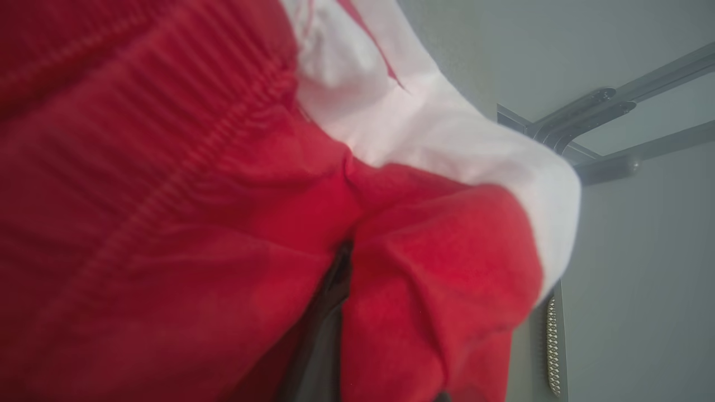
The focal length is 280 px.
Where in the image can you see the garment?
[185,212]

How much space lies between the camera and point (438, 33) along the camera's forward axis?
165 mm

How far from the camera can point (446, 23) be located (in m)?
0.172

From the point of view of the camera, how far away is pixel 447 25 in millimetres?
171

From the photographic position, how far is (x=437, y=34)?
16.4 centimetres
